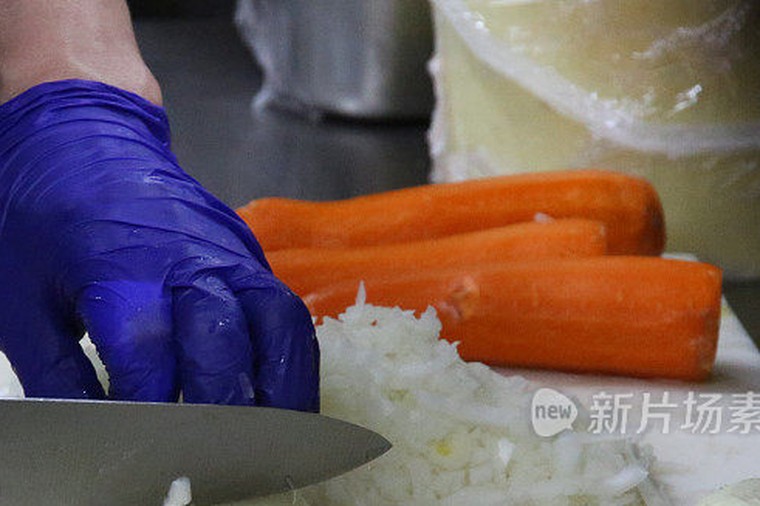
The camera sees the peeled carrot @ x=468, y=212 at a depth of eighty-nine centimetres.
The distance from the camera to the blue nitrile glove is sixty-eight centimetres.
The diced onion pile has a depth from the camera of seventy-one centimetres.
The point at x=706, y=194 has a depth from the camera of ninety-one centimetres.
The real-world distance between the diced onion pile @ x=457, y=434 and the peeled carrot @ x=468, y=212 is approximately twenty centimetres.
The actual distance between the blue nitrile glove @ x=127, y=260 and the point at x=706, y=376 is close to twenty-five centimetres.
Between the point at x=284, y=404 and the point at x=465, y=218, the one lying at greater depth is the point at x=465, y=218.
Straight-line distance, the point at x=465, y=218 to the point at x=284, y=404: twenty-five centimetres.
